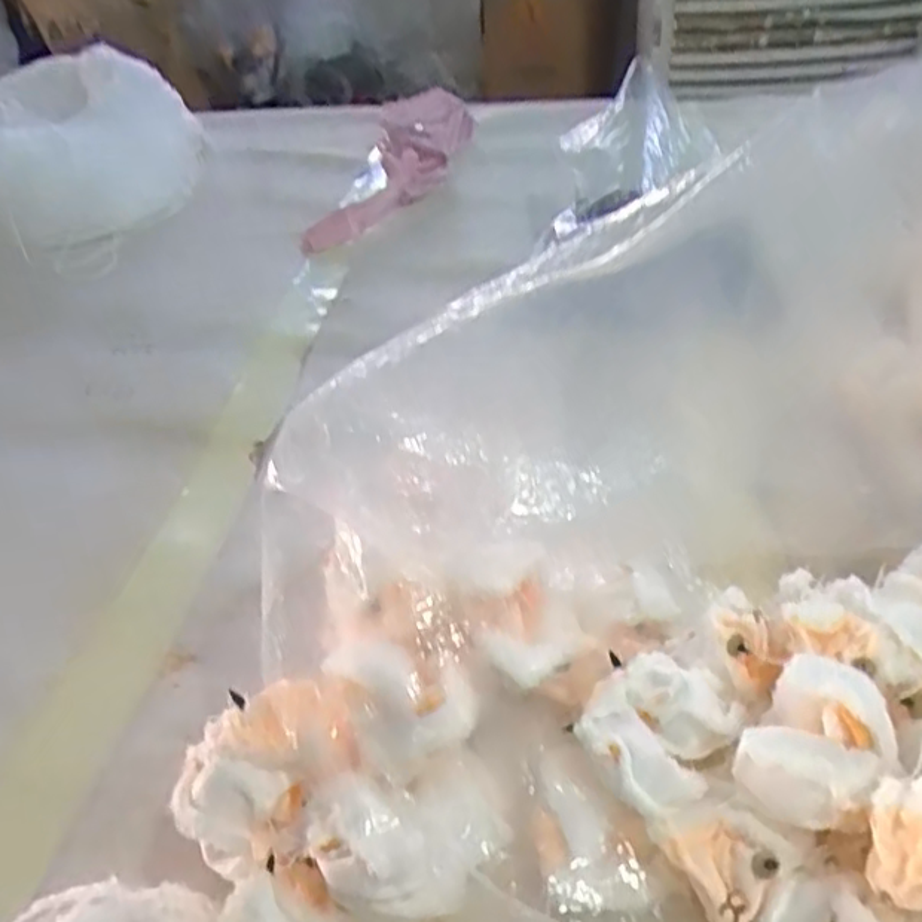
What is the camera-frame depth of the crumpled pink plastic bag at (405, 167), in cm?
86.0
